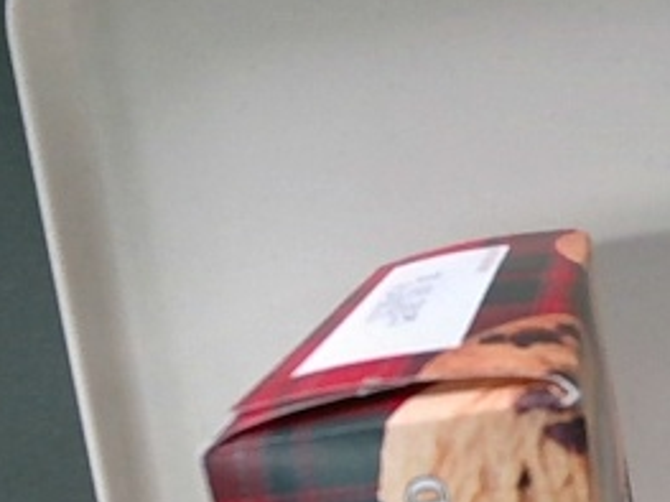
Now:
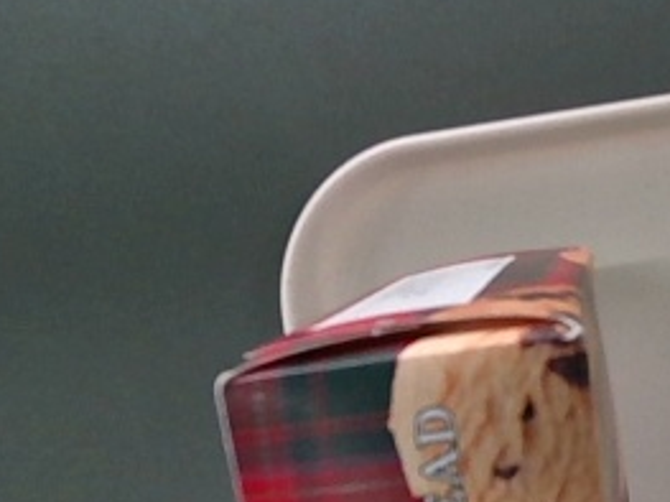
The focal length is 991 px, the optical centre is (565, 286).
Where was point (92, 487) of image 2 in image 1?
out of view
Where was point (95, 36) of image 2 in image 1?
out of view
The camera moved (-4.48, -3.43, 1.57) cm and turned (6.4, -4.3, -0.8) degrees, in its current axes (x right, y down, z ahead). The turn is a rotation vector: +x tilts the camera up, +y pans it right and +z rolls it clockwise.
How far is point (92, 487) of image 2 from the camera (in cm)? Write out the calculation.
Same point in image 1: out of view, so can't triangulate
Depth by eye ~ 24.1 cm
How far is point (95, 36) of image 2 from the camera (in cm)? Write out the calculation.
Same point in image 1: out of view, so can't triangulate
Depth by eye ~ 24.7 cm
